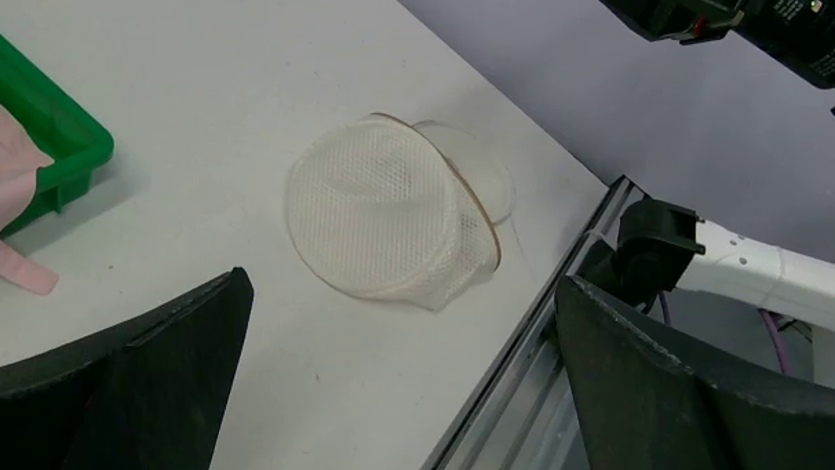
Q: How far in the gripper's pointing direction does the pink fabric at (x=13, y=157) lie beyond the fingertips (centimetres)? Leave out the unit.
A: 20.1
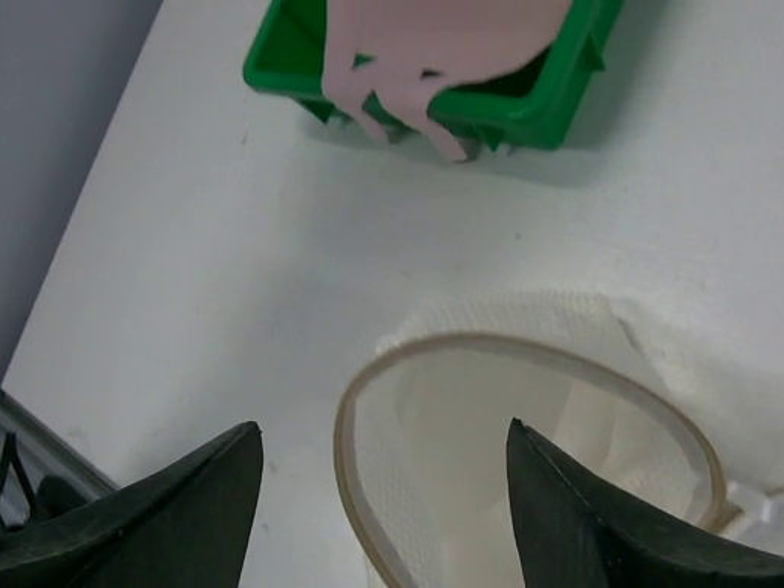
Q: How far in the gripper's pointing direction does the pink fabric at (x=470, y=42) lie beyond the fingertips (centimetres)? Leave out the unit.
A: 30.6
